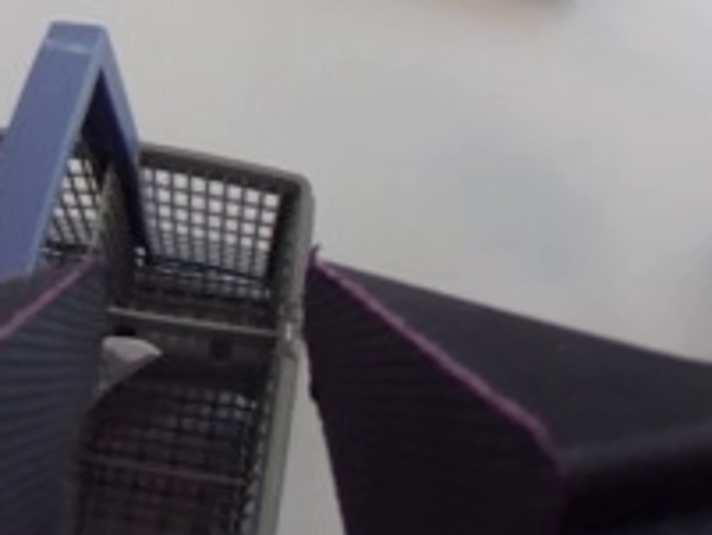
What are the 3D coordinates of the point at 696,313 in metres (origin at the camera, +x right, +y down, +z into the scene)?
(0.195, 0.035, 0.436)

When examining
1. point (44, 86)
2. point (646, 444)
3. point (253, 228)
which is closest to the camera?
point (646, 444)

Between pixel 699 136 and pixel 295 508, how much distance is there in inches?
12.84

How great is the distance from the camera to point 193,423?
1.189 ft

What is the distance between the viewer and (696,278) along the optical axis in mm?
443

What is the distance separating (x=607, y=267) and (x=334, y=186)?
0.524ft

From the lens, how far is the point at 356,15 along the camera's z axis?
1.533 ft

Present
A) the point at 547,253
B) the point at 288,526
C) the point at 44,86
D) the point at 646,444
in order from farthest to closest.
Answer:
the point at 547,253, the point at 288,526, the point at 44,86, the point at 646,444

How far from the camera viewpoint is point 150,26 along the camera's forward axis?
44.3 centimetres

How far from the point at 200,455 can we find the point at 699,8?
438 millimetres

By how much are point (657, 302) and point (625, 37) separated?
0.18 meters

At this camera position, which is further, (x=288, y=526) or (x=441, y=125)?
(x=441, y=125)

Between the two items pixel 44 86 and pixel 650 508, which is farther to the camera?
pixel 44 86

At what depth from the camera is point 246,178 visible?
29.5cm

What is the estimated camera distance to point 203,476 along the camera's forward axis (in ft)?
1.14

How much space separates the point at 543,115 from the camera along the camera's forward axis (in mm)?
464

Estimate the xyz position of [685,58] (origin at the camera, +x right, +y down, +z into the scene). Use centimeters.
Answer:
(22.6, -12.6, 49.8)

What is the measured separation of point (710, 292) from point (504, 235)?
13.3 centimetres

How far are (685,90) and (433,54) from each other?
0.570 feet

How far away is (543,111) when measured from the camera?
465mm

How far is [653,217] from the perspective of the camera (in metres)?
0.45

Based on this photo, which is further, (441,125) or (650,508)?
(441,125)

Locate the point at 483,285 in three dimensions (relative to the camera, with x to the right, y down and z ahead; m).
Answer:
(0.067, 0.011, 0.421)
